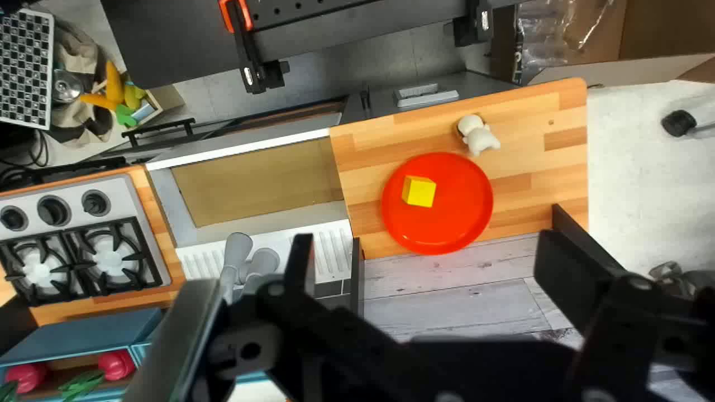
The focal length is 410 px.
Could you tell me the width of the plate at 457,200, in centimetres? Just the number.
18.7
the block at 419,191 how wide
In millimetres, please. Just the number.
54
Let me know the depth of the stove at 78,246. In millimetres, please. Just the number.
754
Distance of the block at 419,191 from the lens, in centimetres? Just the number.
67.0
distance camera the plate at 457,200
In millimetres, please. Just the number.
697
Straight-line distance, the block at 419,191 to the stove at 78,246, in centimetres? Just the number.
62.9
